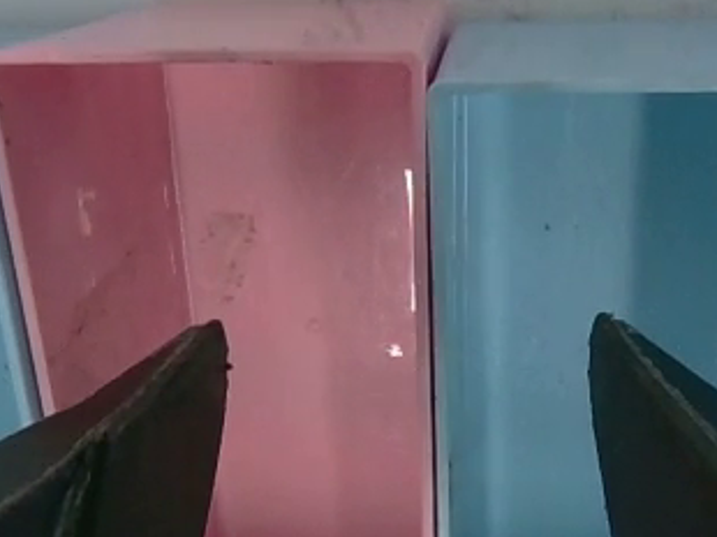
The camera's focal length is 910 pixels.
Depth-wise, point (297, 72) or point (211, 535): which comes first?
1: point (297, 72)
2: point (211, 535)

1

Are the camera and point (371, 170) separated by more than 300 millimeters?
1: Yes
2: No

2

How far is point (297, 72) located from point (563, 503)?
1: 247 millimeters
2: 446 millimeters
3: 137 millimeters

3

So how far is point (373, 359) from point (371, 170)?
1: 32 millimeters
2: 53 millimeters
3: 90 millimeters

2

